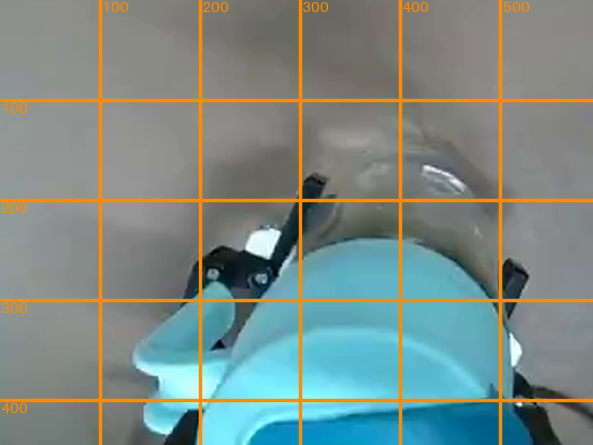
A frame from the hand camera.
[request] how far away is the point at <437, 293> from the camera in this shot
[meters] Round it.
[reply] 0.14
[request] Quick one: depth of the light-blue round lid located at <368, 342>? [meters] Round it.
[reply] 0.12
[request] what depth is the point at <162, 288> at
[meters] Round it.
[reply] 0.35
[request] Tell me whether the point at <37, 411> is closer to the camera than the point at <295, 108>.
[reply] No
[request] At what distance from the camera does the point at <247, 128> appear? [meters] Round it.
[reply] 0.32
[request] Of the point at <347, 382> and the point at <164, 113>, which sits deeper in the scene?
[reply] point at <164, 113>
